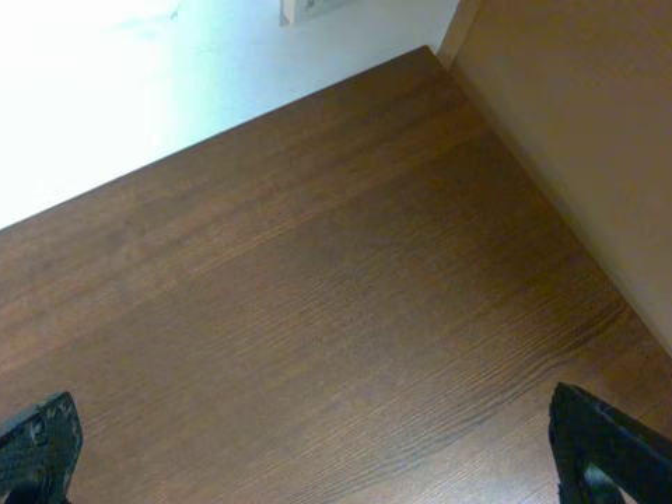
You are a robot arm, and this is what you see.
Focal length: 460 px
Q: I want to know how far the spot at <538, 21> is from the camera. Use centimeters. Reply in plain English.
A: Estimated at 52.0 cm.
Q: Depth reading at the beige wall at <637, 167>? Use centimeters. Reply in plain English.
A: About 48.8 cm.
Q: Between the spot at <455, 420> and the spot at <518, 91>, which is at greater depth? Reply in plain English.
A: Farther: the spot at <518, 91>
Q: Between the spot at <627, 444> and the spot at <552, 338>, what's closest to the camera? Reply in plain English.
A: Looks like the spot at <627, 444>.
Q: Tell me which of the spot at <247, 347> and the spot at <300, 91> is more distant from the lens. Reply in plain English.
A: The spot at <300, 91> lies farther out.
